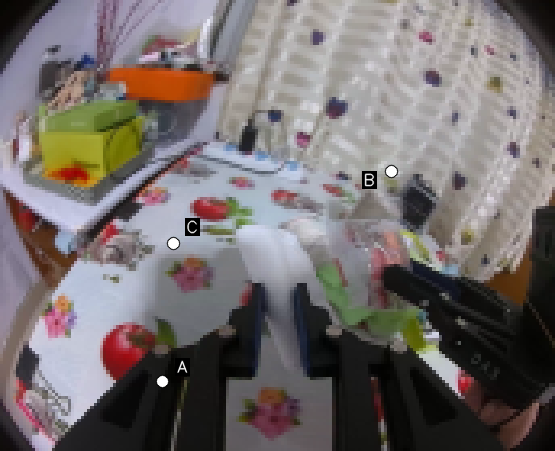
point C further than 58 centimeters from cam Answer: nope
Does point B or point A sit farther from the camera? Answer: My answer is point B.
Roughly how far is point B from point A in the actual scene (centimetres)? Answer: Best guess: 73.7 centimeters.
